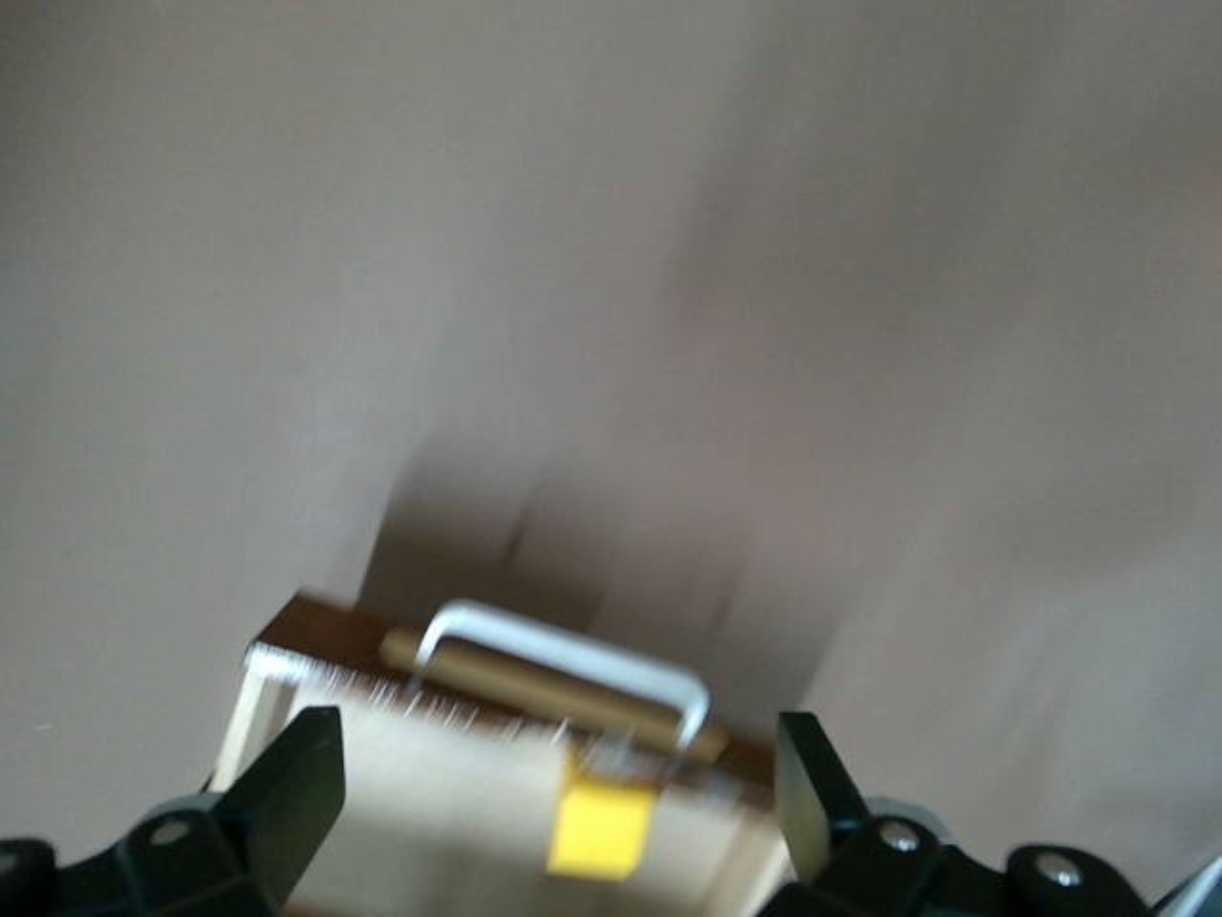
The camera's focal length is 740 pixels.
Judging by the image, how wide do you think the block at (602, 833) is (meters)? 0.054 meters
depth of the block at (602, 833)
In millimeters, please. 428 millimeters
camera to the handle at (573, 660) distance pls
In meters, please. 0.430 meters
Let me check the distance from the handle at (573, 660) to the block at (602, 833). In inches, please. 4.0 inches
